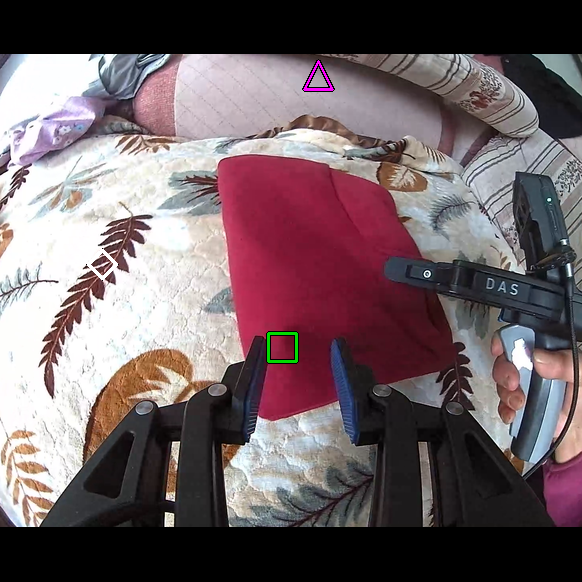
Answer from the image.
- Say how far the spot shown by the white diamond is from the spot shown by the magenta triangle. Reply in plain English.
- About 487 mm, straight-line.
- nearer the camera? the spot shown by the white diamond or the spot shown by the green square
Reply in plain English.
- It looks like the spot shown by the green square is nearer.
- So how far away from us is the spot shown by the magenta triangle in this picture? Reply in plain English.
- The camera is 342 mm from the spot shown by the magenta triangle.
